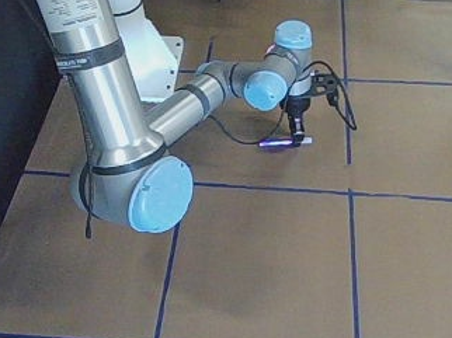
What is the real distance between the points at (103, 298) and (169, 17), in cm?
95.4
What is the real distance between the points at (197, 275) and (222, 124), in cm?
43.7
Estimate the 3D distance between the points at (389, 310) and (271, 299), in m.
0.243
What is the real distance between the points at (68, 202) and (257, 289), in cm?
49.9
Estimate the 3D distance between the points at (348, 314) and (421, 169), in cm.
44.4
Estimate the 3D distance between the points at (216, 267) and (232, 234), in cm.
8.7
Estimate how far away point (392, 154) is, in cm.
130.7
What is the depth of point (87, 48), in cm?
66.1
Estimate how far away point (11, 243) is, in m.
1.154
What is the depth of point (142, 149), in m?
0.735
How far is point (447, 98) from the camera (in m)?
1.424
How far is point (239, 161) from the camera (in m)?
1.296
